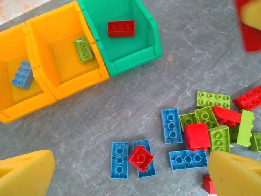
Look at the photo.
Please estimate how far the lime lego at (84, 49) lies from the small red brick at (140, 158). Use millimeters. 277 millimeters or so.
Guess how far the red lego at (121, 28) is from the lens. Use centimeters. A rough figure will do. It's about 38 centimeters away.
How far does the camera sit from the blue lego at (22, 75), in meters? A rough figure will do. The depth is 0.37 meters.
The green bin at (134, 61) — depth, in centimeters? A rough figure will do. 33 centimeters from the camera.
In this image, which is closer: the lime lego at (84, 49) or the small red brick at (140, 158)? That would be the small red brick.
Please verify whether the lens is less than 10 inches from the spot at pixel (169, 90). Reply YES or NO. NO
